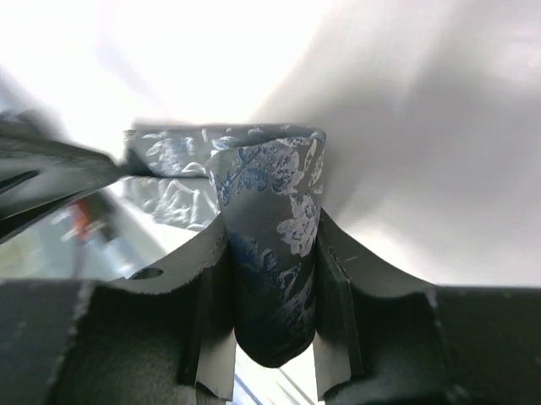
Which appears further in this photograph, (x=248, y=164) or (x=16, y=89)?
(x=16, y=89)

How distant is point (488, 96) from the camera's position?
115 mm

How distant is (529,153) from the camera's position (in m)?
0.11

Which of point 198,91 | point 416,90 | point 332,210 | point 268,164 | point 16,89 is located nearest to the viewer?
point 268,164

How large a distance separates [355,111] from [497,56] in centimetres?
5.6

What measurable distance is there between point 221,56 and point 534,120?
157 mm

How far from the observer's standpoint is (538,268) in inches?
4.69

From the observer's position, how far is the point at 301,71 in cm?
16.1

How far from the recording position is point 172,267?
0.08 metres

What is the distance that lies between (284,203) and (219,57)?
0.13 metres

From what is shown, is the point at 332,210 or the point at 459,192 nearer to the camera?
the point at 459,192

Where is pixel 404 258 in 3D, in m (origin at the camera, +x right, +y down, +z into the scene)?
(0.063, 0.026, 0.153)

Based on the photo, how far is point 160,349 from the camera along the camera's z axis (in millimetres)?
55

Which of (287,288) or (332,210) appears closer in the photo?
(287,288)

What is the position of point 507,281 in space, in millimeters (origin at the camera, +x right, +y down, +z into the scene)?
(94, 31, 127)

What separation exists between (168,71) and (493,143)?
20.3 cm

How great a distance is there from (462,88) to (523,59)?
1.9cm

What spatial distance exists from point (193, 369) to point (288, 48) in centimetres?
14.8

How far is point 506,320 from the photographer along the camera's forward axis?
3.3 cm

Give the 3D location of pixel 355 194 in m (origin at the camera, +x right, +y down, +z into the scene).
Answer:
(0.041, -0.005, 0.160)

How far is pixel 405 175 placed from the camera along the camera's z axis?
0.465 feet

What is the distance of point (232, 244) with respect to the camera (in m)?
0.11

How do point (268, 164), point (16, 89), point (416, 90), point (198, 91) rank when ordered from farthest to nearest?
point (16, 89) → point (198, 91) → point (416, 90) → point (268, 164)
